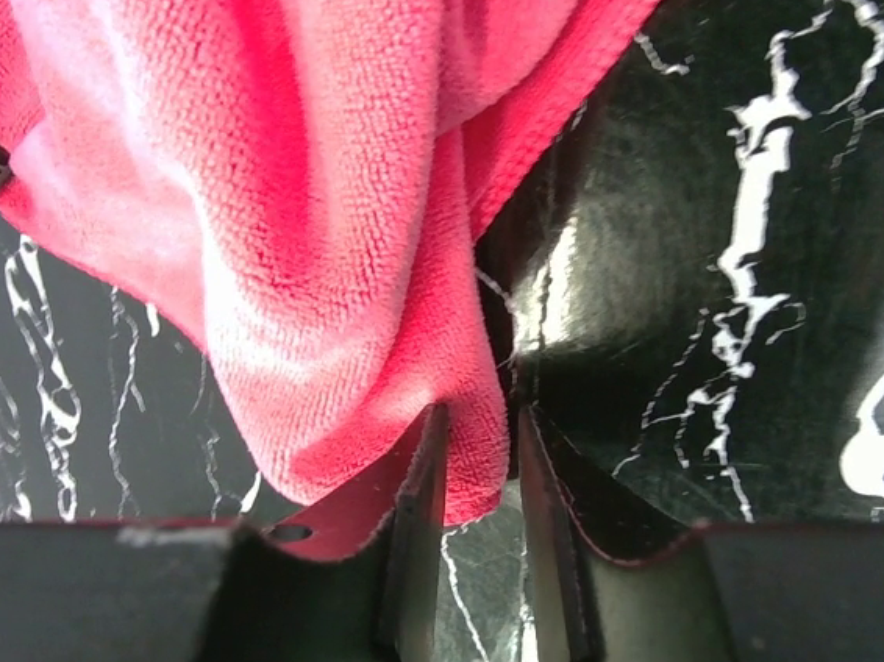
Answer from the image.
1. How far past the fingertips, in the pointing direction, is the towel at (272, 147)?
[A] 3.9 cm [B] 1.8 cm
B
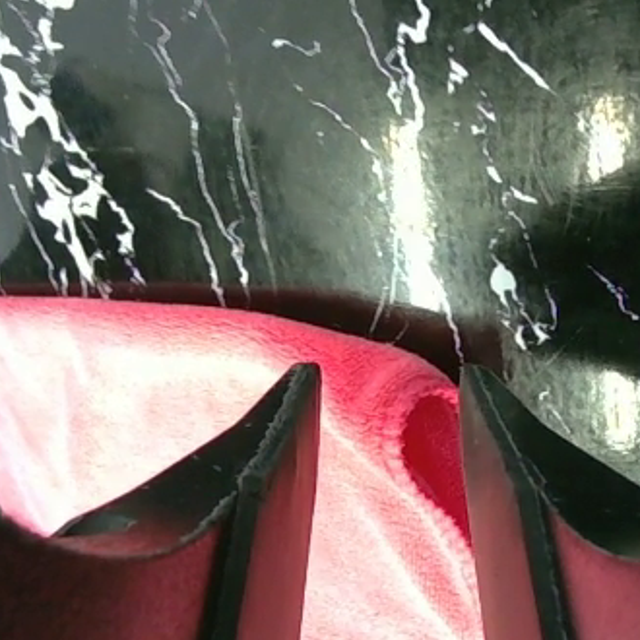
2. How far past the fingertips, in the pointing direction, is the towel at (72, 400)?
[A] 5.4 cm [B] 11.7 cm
A
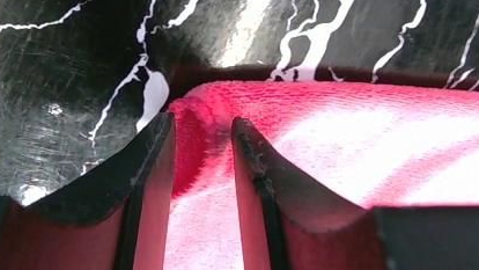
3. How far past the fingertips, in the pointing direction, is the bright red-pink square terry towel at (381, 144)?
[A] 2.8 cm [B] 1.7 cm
B
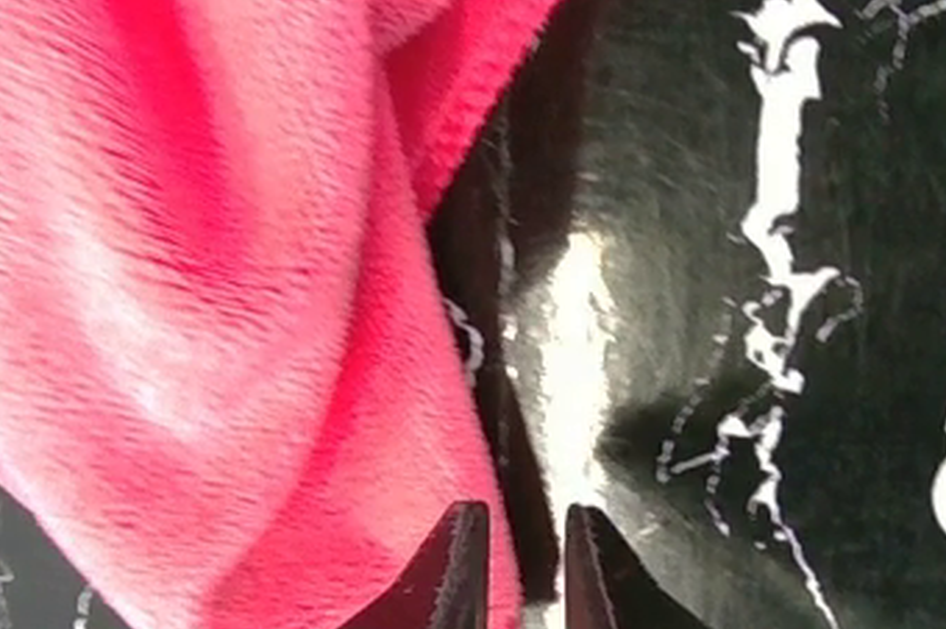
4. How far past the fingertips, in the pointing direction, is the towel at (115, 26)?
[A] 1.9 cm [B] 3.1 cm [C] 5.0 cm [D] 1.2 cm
B
